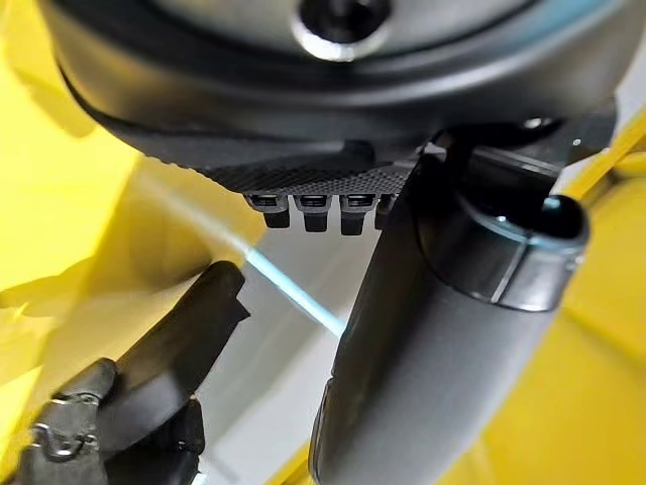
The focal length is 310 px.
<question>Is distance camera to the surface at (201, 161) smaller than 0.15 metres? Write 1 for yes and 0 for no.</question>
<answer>1</answer>
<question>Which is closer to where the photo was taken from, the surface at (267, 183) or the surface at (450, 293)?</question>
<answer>That's the surface at (450, 293).</answer>
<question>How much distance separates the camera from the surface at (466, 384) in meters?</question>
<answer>0.066 metres or so.</answer>
